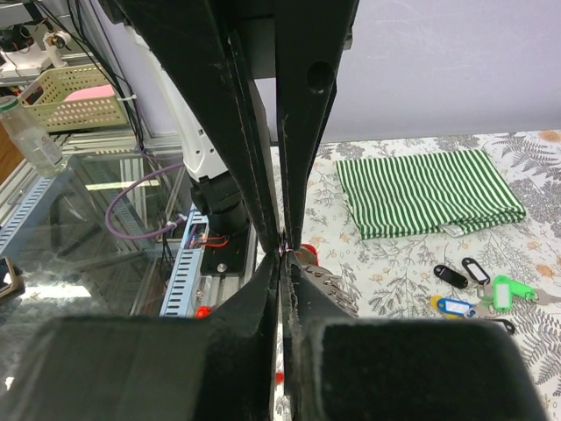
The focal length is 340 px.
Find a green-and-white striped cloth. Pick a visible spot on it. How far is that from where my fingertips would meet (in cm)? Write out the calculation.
Where the fingertips would meet: pixel (281, 257), depth ≈ 14.9 cm
Green-and-white striped cloth: pixel (454, 193), depth ≈ 58.5 cm
Ahead = object depth - fingertip depth = 58.5 - 14.9 = 43.6 cm
Right of the fingertips ≈ 29.3 cm
Down from the fingertips ≈ -5.5 cm
Straight-line distance = sqrt(ahead^2 + right^2 + down^2) = sqrt(43.6^2 + 29.3^2 + (-5.5)^2) = 52.8 cm
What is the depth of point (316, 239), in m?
0.564
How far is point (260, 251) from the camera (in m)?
0.559
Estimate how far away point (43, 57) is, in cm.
112.1
